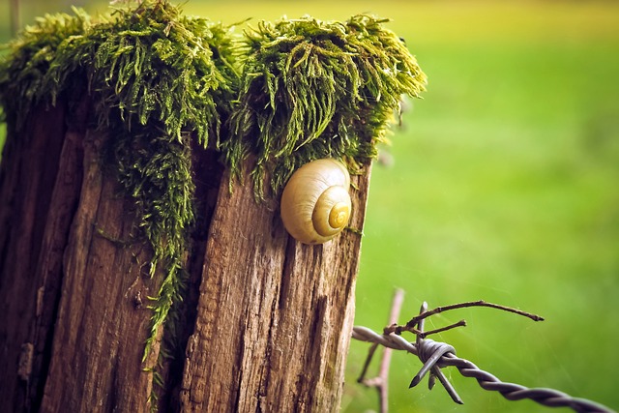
the thin branch at x=455, y=306 range from camera	19.7 centimeters.
the snail shell range from camera	19.5 centimeters.
the moss clump at x=317, y=93 range from camera	20.1 centimeters.
point x=126, y=207 range from camera	20.8 centimeters.
point x=68, y=299 range from camera	21.5 centimeters.
